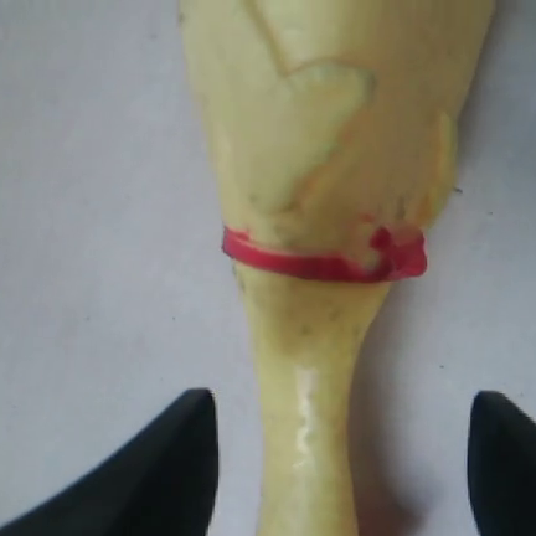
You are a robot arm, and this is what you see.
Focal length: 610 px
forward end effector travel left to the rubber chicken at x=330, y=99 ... 2.0 centimetres
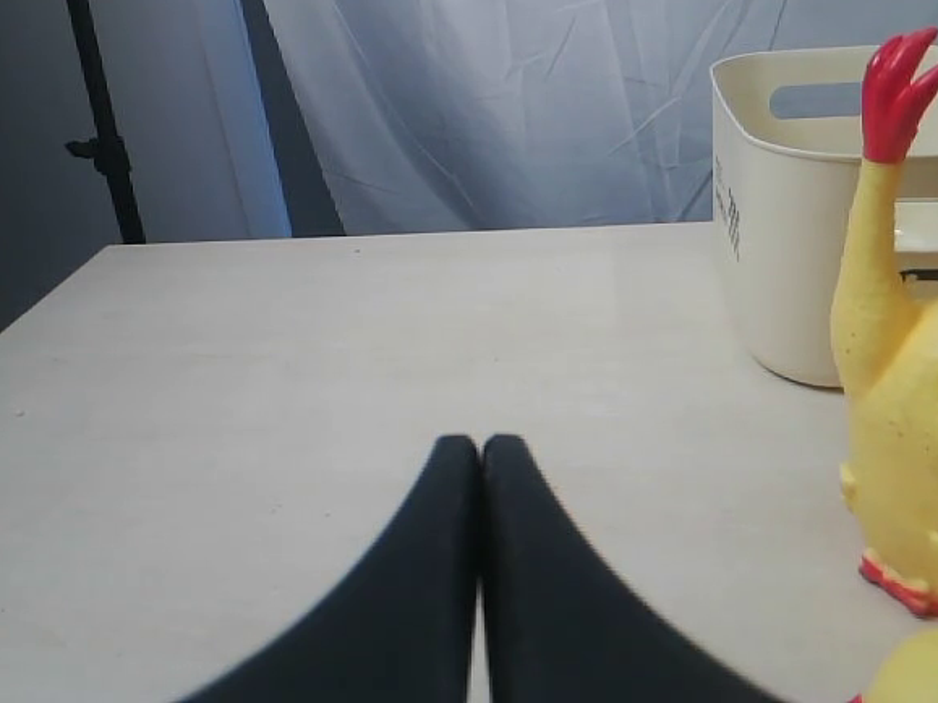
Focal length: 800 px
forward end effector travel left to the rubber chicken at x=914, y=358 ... 16.0 centimetres
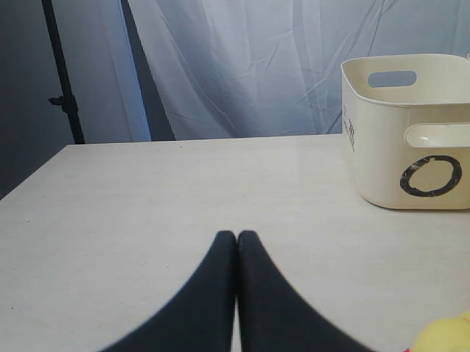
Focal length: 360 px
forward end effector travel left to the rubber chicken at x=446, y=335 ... 8.1 centimetres
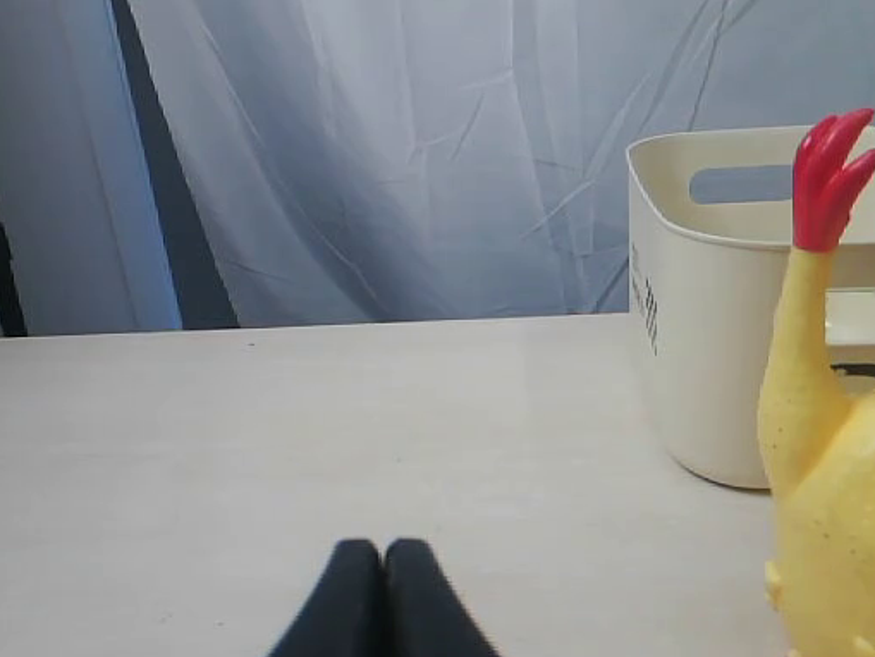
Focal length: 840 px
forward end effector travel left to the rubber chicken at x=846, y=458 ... 16.0 centimetres
